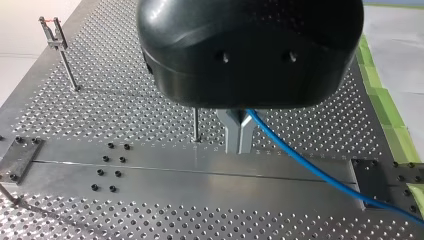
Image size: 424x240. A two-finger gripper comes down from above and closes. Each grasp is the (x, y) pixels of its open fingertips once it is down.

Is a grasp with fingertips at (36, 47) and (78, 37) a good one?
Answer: No

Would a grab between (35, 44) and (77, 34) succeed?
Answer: No

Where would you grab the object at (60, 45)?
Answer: [[37, 40], [71, 26]]

